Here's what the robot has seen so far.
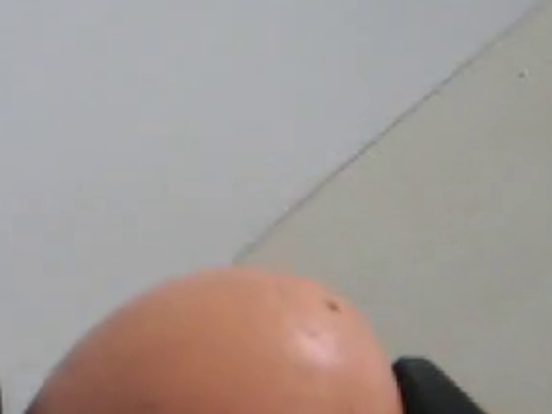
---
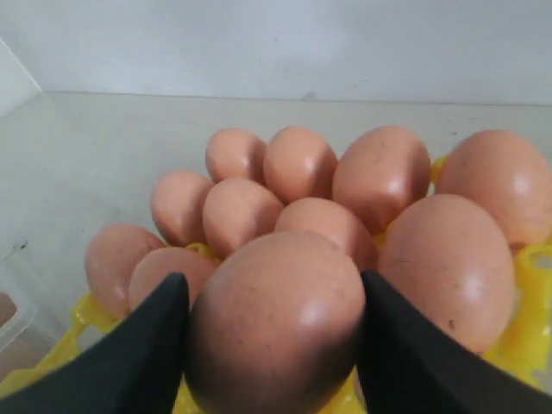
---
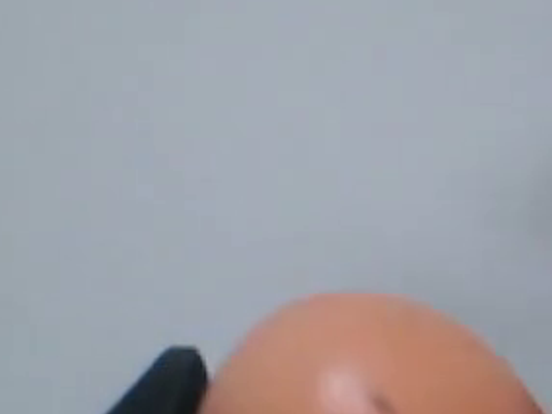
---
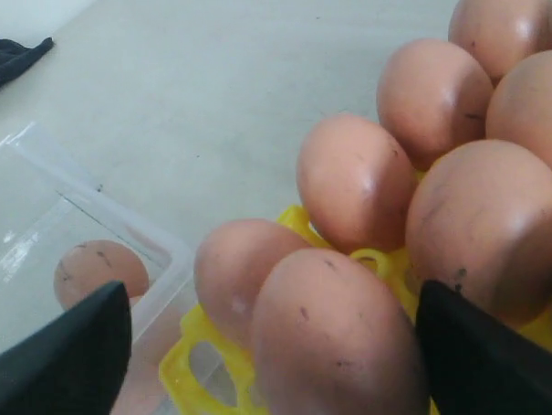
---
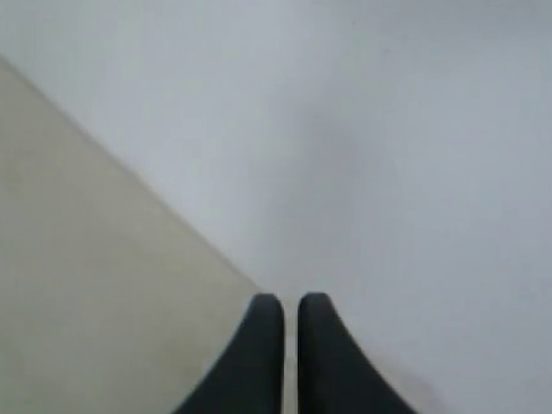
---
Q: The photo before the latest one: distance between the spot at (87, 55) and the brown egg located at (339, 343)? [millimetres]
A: As the crow flies, the spot at (87, 55) to the brown egg located at (339, 343) is 706 mm.
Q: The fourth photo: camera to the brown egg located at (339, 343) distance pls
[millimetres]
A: The camera is separated from the brown egg located at (339, 343) by 92 mm.
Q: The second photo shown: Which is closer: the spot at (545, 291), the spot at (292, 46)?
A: Depth-wise, of the spot at (545, 291) and the spot at (292, 46), the nearer is the spot at (545, 291).
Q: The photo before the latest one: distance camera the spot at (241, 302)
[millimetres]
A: Along the camera's viewing axis, the spot at (241, 302) is 133 mm out.
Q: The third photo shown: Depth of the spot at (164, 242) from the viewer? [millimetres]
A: The estimated depth of the spot at (164, 242) from the camera is 412 mm.
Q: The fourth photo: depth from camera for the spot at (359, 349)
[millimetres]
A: The distance between the lens and the spot at (359, 349) is 92 mm.
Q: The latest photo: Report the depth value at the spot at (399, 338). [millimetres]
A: The scene depth at the spot at (399, 338) is 495 mm.
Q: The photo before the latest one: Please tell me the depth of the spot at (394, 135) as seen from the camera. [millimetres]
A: The spot at (394, 135) has a depth from the camera of 171 mm.
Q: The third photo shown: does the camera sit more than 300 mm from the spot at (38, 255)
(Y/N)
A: Y
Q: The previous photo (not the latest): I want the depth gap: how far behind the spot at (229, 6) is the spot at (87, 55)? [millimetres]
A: The spot at (87, 55) is farther from the camera than the spot at (229, 6) by 142 mm.
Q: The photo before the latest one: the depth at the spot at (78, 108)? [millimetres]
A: Along the camera's viewing axis, the spot at (78, 108) is 535 mm out.
